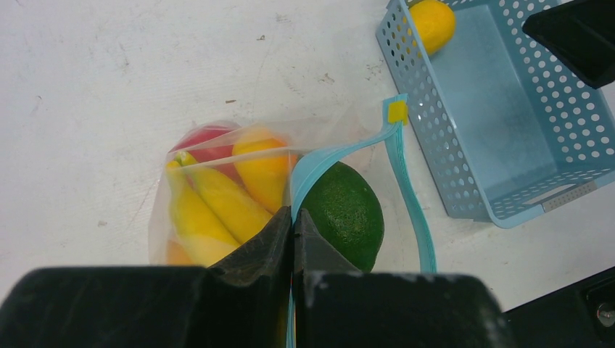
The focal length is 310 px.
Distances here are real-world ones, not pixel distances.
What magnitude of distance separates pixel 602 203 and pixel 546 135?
13.1 cm

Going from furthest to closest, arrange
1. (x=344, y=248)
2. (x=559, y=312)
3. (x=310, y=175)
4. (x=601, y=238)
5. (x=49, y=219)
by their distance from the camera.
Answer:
(x=601, y=238) > (x=559, y=312) > (x=49, y=219) > (x=344, y=248) > (x=310, y=175)

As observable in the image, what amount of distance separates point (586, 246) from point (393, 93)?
34.8 centimetres

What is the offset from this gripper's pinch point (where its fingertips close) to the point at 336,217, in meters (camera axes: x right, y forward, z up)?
(0.024, 0.050, -0.008)

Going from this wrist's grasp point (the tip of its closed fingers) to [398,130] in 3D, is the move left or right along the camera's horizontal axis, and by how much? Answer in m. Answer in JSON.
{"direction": "right", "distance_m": 0.059}

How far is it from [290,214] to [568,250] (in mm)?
482

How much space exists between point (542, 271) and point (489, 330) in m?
0.50

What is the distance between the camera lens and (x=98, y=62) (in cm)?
35.2

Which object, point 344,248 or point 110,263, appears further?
point 110,263

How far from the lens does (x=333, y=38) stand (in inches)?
16.14

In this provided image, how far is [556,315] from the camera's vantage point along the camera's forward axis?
1.344ft

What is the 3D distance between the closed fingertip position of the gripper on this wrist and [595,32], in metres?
0.24

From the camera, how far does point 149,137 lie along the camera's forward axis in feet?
1.15

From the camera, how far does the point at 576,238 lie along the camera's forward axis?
43.4 cm

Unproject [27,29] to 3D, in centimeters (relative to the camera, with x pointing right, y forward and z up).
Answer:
(-30.7, 34.3, 16.4)

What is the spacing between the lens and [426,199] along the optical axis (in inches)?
15.80

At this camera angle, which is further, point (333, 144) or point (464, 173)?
point (333, 144)

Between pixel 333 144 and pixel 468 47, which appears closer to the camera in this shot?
pixel 333 144

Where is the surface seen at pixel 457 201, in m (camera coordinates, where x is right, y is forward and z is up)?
(0.179, 0.367, -0.027)

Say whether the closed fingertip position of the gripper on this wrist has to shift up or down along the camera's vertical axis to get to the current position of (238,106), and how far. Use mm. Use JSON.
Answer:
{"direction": "up", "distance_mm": 102}

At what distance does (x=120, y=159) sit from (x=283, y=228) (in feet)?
1.00

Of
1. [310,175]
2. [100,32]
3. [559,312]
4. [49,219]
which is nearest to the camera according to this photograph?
[310,175]

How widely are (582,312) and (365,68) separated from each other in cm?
43.7

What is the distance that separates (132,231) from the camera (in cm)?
33.5

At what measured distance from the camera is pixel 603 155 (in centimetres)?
38.3

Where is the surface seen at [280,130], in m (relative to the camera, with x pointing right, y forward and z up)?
(-0.031, 0.380, 0.058)

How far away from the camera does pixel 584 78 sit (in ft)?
0.70
